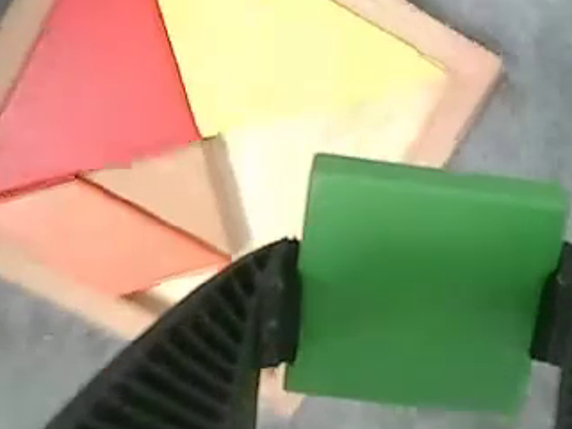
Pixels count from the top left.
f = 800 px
### Please estimate how far the tray at pixel [476, 79] lies from the green square at pixel [423, 287]. [cm] Roughly is fine. Answer in JSON.
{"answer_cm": 11}

